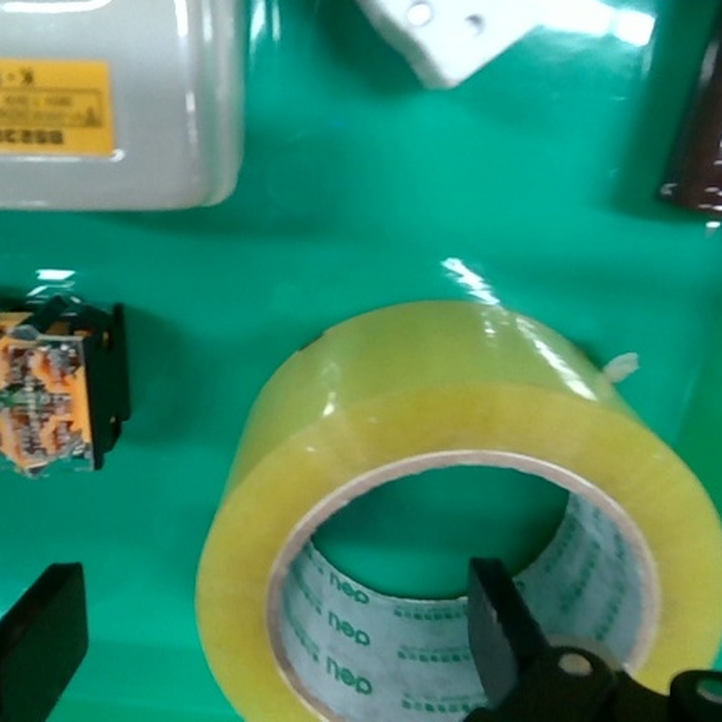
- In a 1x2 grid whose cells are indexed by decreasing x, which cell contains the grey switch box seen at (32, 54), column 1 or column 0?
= column 1
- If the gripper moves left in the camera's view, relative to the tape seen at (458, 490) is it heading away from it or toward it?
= away from it
